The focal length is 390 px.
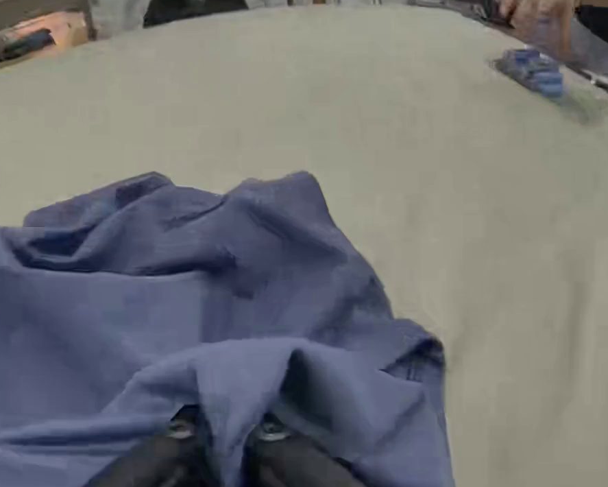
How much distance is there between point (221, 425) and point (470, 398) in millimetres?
121

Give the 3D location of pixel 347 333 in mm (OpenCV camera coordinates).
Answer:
(20, 39, 168)

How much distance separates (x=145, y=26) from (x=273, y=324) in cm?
122.2

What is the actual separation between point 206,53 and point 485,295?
509mm

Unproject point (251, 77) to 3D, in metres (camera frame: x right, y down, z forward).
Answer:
(-0.057, -0.199, 0.436)

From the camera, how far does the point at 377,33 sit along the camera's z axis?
0.601 meters

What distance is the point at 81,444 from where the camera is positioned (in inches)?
4.38

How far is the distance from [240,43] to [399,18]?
36.9cm

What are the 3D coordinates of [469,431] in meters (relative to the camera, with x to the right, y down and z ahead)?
(0.075, 0.079, 0.150)

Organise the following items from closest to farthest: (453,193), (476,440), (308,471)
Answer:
(308,471) → (476,440) → (453,193)

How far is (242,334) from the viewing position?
16.3 centimetres

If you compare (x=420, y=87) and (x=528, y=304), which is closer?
(x=528, y=304)

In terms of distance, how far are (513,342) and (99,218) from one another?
23.5 cm

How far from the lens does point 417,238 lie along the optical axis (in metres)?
0.235

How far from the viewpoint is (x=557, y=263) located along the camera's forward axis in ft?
0.731

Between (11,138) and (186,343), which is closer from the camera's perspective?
(186,343)

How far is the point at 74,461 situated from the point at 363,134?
309mm

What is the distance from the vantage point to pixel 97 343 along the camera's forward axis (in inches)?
5.58

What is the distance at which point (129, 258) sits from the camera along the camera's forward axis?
18.1 cm

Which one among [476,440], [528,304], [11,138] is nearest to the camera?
[476,440]

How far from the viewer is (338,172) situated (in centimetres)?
28.5

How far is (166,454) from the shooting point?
7.5 cm

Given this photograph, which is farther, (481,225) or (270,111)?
(270,111)
